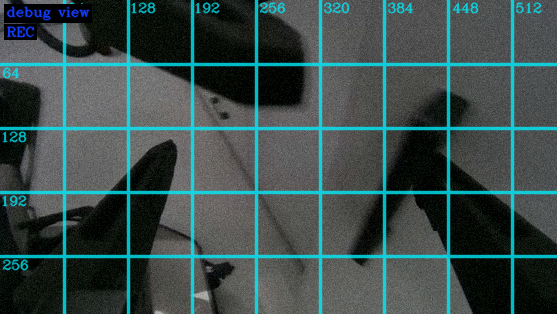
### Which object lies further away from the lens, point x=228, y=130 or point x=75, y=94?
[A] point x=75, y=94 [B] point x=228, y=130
[A] point x=75, y=94

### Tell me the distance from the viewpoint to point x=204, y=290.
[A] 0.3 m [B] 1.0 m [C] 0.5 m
[C] 0.5 m

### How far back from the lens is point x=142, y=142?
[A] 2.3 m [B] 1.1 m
[B] 1.1 m

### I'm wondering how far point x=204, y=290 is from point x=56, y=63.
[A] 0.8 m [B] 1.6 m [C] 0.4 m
[B] 1.6 m

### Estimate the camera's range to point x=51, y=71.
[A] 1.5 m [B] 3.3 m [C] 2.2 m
[A] 1.5 m

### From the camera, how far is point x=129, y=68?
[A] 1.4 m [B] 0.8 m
[A] 1.4 m

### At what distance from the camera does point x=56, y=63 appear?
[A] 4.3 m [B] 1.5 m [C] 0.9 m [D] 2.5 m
[B] 1.5 m

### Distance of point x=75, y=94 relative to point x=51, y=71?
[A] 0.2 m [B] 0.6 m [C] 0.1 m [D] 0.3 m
[D] 0.3 m

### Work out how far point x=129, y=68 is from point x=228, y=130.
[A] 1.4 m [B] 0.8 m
[B] 0.8 m

